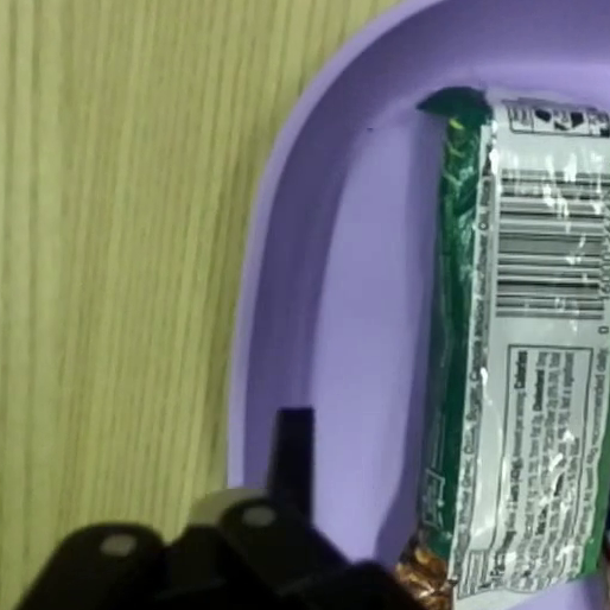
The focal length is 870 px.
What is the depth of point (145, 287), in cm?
21.0
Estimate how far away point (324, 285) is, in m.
0.211
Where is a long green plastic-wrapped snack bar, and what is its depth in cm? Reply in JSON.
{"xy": [542, 156], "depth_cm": 18.7}
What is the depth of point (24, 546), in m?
0.219
